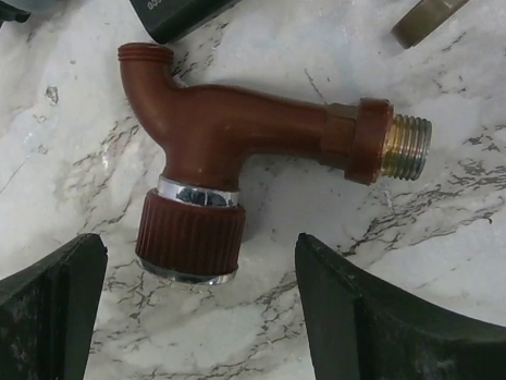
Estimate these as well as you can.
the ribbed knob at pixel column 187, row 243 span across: 0.034 meters.
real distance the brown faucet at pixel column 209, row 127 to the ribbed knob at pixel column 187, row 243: 0.038 meters.
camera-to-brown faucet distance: 0.140 meters.
